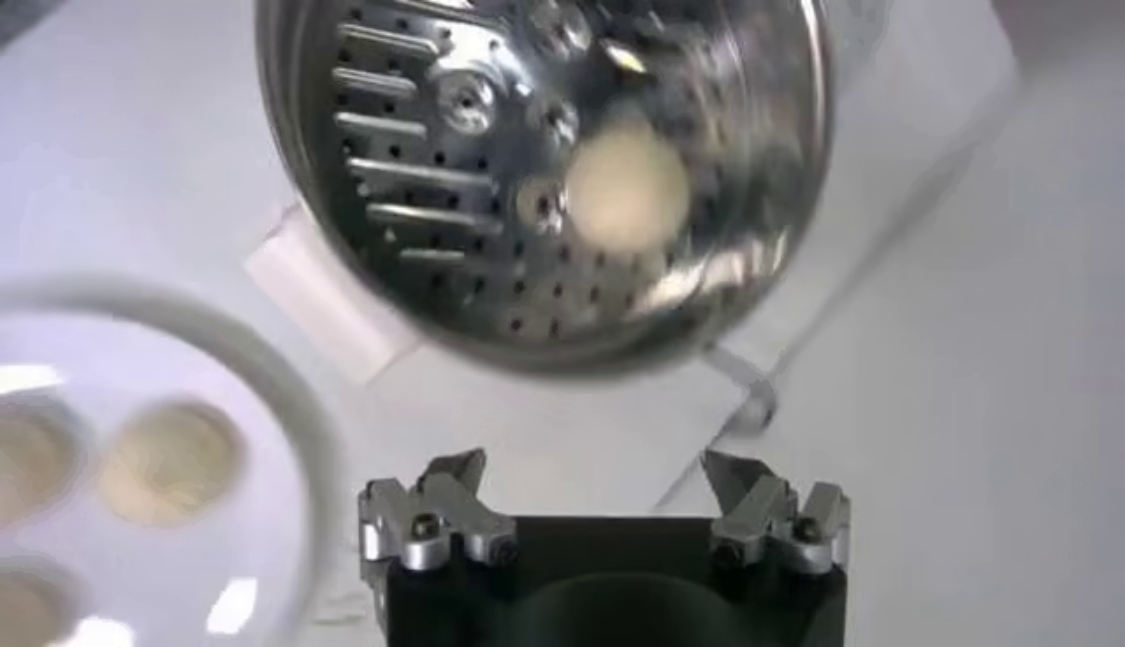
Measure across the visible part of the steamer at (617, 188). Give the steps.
Actual size: about 27.6 cm
Endpoints: (296, 188), (821, 188)
Apparent size = 821 - 296 = 525 px
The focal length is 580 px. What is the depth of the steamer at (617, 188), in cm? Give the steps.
Distance = focal length * actual size / apparent size = 580 * 27.6 / 525 = 30.5 cm
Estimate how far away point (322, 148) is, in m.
0.305
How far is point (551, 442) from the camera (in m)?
0.515
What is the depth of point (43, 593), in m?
0.398
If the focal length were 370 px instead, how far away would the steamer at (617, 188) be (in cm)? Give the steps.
Distance = focal length * actual size / apparent size = 370 * 27.6 / 525 = 19.5 cm
